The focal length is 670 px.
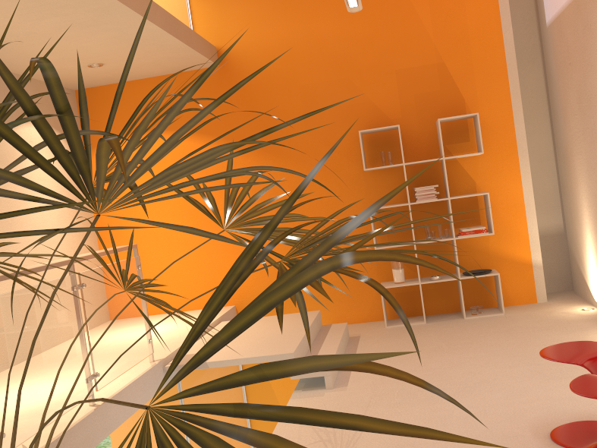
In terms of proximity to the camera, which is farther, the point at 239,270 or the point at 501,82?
the point at 501,82

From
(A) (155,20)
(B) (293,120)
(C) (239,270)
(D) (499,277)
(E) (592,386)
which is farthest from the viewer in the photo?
(D) (499,277)

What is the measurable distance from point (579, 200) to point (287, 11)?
140 inches

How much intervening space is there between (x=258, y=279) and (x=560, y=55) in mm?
3822

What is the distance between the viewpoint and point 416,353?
5.62 m

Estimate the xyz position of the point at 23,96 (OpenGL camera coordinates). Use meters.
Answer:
(-0.49, 0.23, -1.22)

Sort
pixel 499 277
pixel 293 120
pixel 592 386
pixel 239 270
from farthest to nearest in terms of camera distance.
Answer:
pixel 499 277 → pixel 592 386 → pixel 293 120 → pixel 239 270

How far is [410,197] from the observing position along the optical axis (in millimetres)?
7048

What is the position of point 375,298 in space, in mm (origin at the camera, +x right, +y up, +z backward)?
(826, -797, -7167)

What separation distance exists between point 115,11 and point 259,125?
8.34 feet

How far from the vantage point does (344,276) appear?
720cm

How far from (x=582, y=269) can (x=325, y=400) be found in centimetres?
340

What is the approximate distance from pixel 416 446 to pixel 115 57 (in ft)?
14.7

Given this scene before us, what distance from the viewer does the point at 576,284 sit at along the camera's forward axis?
7.02m

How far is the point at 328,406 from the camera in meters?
4.56

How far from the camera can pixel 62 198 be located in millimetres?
1457

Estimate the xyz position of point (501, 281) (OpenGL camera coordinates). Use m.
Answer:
(2.12, -0.60, -6.96)

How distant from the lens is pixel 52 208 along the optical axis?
144cm

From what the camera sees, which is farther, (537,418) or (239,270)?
(537,418)

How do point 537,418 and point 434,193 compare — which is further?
point 434,193

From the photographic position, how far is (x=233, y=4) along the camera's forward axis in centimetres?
721

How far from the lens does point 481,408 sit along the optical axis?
4099 millimetres

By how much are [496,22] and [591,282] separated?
2762 millimetres
